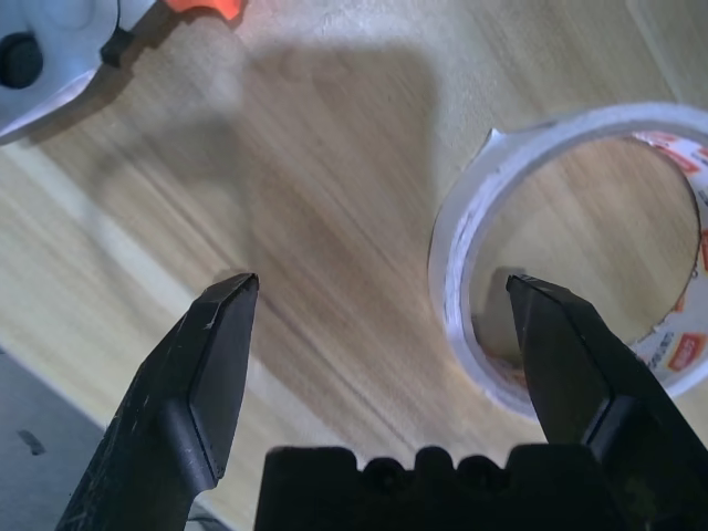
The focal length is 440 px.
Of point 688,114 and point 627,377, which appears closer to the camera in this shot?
point 627,377

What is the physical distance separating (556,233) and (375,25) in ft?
0.241

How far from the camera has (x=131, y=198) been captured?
0.114 meters

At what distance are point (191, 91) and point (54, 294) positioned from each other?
2.66 inches

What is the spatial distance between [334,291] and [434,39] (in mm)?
70

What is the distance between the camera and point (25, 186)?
111 millimetres

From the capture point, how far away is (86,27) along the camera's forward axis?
90 mm

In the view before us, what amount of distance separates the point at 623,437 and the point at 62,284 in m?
0.136

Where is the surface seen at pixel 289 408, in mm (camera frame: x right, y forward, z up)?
(-19, 135, -45)

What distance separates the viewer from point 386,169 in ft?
0.378

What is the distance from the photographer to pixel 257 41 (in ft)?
0.343

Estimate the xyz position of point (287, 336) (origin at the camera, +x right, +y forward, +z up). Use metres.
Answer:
(-0.018, 0.128, -0.021)

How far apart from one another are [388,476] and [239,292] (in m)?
0.062

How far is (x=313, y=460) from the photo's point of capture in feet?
0.203

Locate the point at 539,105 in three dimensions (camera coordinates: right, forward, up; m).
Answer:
(0.048, 0.113, 0.040)

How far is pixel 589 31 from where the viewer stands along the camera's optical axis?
108mm

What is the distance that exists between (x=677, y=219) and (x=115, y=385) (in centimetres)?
16.9

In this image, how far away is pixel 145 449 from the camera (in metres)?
0.068

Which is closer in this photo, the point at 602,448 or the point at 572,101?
the point at 602,448

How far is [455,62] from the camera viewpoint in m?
0.109
